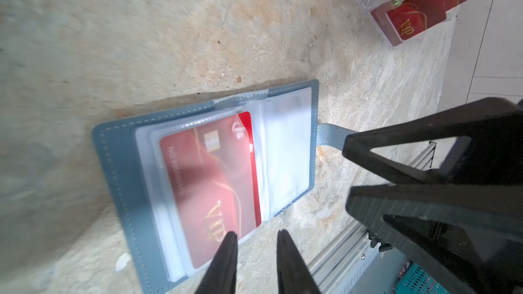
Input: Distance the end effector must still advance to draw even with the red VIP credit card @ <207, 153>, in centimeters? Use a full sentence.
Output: The gripper's remaining advance to be level with the red VIP credit card @ <207, 153> is 3.5cm.
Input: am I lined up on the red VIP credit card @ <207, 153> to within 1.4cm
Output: no
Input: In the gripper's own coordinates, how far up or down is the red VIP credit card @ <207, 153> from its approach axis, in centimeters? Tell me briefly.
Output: It's 2.3cm up.
